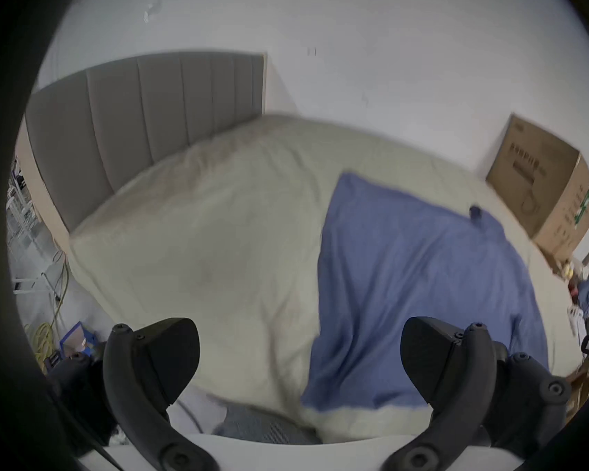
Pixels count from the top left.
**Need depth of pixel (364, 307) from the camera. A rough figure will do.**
~25 centimeters

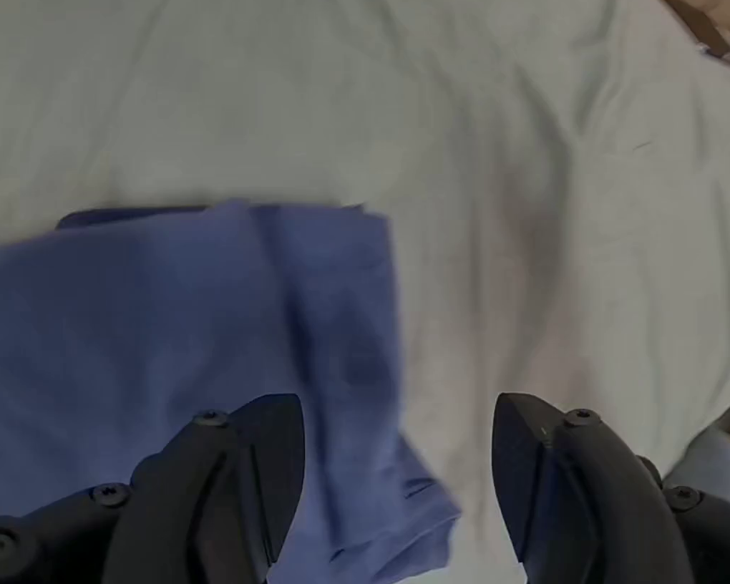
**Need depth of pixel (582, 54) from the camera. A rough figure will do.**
~30 centimeters

